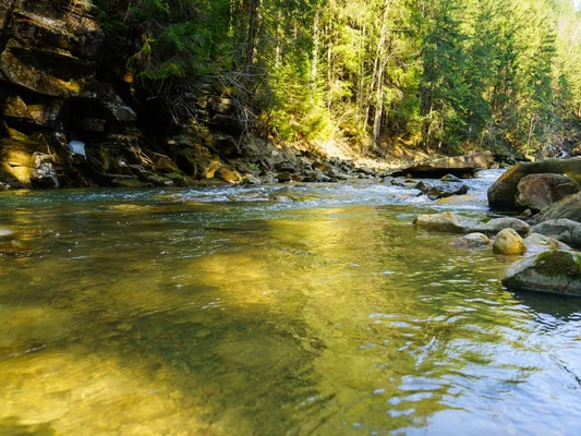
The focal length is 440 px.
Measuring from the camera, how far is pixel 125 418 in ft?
5.53

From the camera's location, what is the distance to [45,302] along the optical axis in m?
3.04

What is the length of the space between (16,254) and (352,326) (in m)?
3.67

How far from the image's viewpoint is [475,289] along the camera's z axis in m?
3.46

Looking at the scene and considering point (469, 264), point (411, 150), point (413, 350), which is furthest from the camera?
point (411, 150)

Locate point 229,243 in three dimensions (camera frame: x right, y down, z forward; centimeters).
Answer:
(-75, 31, 537)

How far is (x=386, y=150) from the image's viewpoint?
35.3 meters

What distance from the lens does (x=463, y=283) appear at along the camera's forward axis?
11.9ft

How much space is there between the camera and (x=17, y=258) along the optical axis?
4.32 m

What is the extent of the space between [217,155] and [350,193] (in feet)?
23.3

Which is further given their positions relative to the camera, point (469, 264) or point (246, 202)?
point (246, 202)

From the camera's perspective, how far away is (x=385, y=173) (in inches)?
847

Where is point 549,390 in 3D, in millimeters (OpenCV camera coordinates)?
(1143, 761, 1905)

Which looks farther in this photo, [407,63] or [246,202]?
[407,63]

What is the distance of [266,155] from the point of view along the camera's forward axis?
22058 millimetres

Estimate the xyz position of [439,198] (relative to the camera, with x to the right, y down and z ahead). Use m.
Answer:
(3.86, -0.49, 11.23)

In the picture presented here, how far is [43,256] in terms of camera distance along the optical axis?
4.44 meters

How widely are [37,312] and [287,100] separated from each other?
2230cm

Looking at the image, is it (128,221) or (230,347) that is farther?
(128,221)

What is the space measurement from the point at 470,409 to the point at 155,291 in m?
2.36

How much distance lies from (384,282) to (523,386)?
1.73m

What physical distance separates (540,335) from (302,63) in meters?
20.0

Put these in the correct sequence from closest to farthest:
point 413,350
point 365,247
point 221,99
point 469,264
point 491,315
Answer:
1. point 413,350
2. point 491,315
3. point 469,264
4. point 365,247
5. point 221,99
